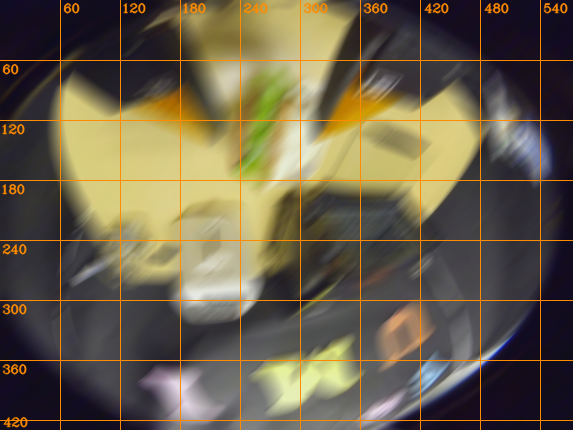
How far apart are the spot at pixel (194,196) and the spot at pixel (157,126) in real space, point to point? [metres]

0.155 m

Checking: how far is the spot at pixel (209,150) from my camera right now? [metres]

0.250 m

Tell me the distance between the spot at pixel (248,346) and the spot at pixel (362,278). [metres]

0.490 m

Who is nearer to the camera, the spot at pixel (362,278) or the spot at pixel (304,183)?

the spot at pixel (362,278)

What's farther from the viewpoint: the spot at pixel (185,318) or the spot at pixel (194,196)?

the spot at pixel (185,318)

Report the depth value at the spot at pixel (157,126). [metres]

0.190 m

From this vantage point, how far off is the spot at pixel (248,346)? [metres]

0.468 m

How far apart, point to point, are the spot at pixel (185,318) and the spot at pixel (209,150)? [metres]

0.572 m

